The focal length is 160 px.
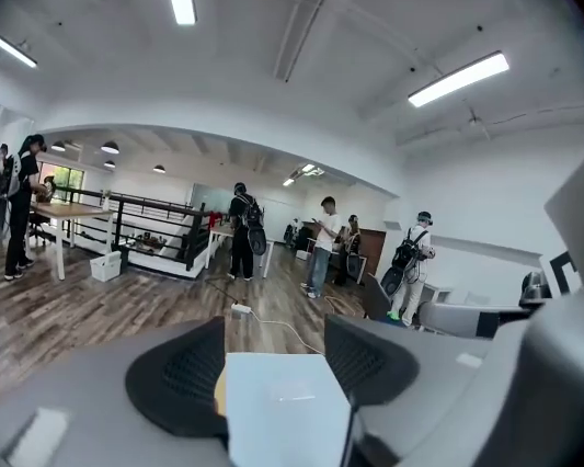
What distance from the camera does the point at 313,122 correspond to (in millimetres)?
2514

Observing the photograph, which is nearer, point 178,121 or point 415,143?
point 178,121

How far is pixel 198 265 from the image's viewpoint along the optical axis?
8.414ft

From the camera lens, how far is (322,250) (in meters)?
2.83

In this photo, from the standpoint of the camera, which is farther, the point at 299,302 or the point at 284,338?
the point at 299,302

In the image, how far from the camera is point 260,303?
212.4 cm

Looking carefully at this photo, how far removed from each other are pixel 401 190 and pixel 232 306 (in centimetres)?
385.2

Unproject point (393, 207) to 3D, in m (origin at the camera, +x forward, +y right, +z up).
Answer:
(3.327, 2.221, 0.565)

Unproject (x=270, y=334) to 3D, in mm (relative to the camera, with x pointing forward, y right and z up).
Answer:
(1508, -210, -1035)

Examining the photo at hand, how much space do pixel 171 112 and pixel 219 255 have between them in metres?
3.14

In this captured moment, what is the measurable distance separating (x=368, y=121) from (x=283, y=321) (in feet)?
12.12

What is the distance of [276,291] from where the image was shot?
2.70 metres

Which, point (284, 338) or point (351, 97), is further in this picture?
point (351, 97)

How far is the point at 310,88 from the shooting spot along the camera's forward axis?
238.7 cm

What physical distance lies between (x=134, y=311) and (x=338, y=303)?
2907 mm

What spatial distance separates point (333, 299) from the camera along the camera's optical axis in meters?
2.89

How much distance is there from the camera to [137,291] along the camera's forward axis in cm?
138.8

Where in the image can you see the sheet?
(286, 425)
